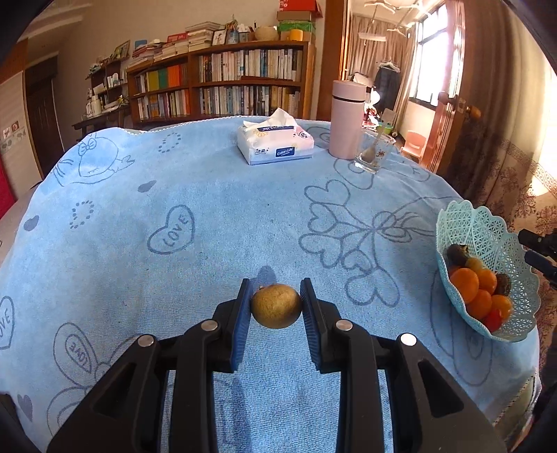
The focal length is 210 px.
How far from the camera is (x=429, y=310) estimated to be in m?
0.174

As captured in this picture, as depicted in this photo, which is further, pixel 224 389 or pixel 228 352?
pixel 224 389

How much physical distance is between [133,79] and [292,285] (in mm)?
2207

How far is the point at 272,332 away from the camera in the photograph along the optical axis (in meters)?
0.163

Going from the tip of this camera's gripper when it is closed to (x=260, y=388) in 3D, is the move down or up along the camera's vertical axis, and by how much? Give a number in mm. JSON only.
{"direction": "down", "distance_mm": 83}

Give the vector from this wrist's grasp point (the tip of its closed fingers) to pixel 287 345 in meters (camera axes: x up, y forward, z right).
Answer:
(-0.058, 0.025, 0.009)

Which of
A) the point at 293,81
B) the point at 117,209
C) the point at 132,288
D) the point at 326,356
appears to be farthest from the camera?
the point at 293,81

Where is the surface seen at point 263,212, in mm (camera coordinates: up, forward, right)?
(22, 267, -17)

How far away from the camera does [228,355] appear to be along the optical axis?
6.5 centimetres

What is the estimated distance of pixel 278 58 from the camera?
976mm

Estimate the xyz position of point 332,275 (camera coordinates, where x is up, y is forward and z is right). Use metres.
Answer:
(-0.045, 0.207, 0.057)

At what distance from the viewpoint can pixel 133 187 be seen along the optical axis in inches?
11.46

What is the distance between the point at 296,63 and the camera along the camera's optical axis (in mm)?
972

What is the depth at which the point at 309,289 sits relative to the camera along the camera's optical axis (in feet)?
0.352

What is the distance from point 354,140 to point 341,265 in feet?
0.901

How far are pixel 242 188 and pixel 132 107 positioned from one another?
2030mm

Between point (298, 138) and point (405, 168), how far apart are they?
24.4 centimetres

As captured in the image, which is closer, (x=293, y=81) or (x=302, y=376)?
(x=302, y=376)

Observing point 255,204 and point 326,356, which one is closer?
point 326,356

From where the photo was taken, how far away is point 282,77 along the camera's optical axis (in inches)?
41.37

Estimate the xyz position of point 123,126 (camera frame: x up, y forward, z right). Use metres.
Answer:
(0.971, 1.451, -1.437)

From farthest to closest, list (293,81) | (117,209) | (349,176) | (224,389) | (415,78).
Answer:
(415,78)
(293,81)
(349,176)
(117,209)
(224,389)

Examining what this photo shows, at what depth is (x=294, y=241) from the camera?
0.237 meters

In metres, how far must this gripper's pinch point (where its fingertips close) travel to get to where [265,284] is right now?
0.068

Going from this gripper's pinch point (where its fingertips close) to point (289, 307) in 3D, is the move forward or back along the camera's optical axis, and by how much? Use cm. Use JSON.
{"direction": "back", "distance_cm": 2.6}

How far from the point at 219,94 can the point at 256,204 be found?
136.9cm

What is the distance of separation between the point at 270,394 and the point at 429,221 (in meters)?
0.319
